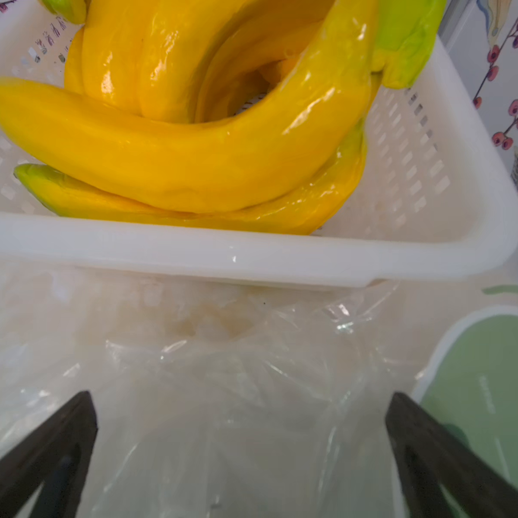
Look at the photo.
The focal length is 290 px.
To line the gripper up with the yellow banana at [310, 203], it needs to move 1 inch to the right.
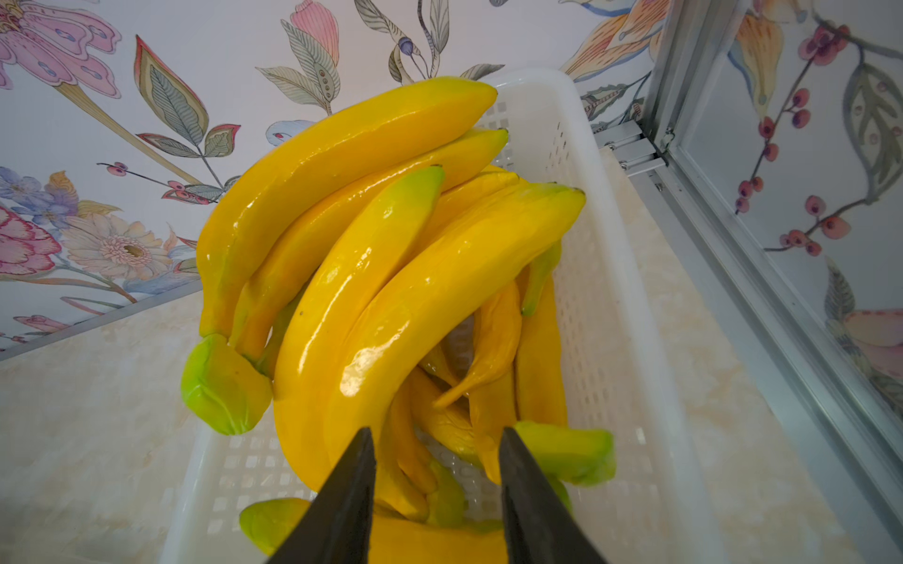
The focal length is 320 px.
To line the gripper up with the basket at [240, 471], it needs to move 5 inches to the left.
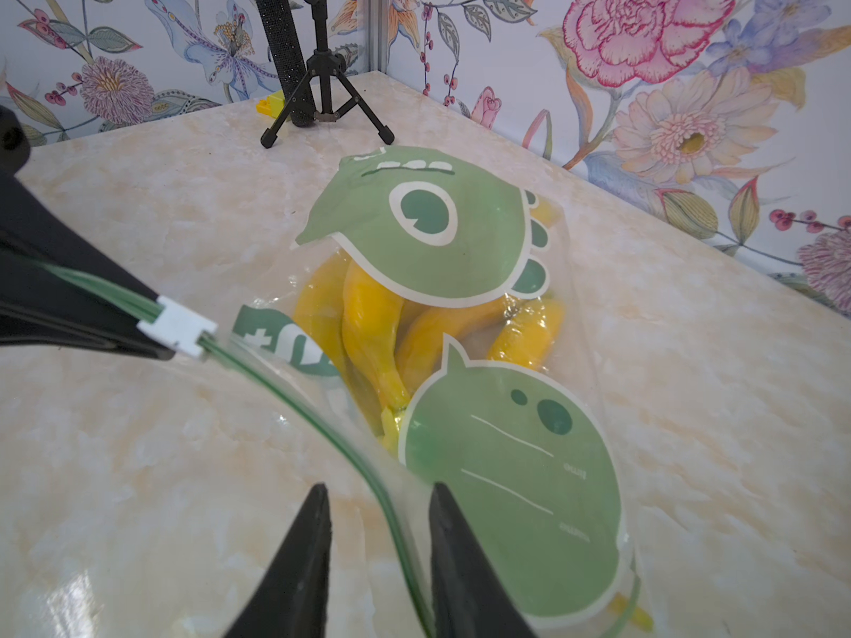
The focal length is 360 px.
To line the gripper up with the white slider clip at [178, 326], it needs to move 2 inches to the left.
